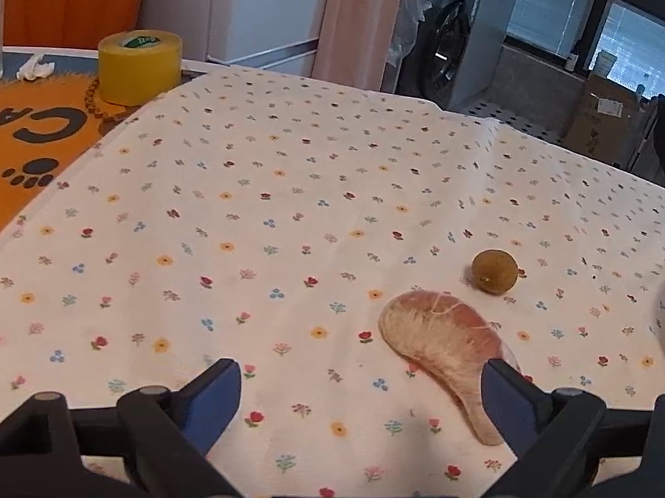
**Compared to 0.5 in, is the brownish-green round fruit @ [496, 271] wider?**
Yes

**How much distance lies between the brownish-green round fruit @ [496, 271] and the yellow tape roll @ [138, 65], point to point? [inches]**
Somewhere around 13.2 in.

